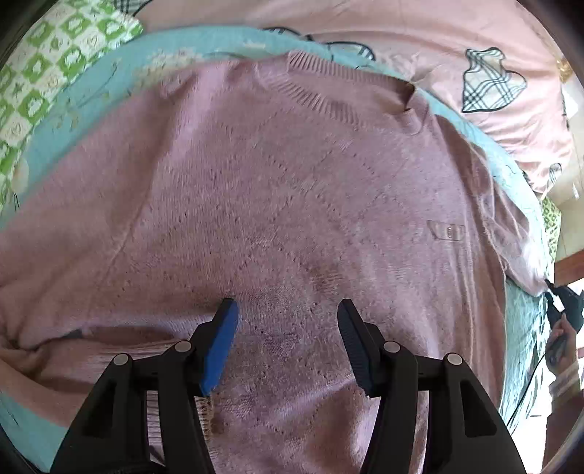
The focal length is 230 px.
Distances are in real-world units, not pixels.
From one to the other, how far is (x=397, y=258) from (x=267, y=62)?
0.230 m

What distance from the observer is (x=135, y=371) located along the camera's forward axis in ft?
0.202

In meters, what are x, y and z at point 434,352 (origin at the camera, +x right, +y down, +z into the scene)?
(0.134, 0.099, 0.159)

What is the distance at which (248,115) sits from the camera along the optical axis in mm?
161

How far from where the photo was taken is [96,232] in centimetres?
10.9

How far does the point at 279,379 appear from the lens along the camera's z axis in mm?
131

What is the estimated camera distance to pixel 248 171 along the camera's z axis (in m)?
0.151

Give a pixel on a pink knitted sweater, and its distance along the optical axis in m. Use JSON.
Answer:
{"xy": [284, 189], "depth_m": 0.156}

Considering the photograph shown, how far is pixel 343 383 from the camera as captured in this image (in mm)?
136

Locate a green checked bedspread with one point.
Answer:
(47, 65)

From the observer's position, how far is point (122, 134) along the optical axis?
134 millimetres

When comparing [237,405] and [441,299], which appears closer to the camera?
[237,405]

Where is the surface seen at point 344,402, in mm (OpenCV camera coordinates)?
(40, 111, 128)

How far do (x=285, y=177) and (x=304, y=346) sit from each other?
4.68 inches

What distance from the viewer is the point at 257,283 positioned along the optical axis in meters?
0.137

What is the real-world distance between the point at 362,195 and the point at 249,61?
18.0 centimetres

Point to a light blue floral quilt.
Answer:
(91,98)

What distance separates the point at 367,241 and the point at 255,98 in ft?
0.513

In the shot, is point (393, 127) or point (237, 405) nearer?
point (237, 405)
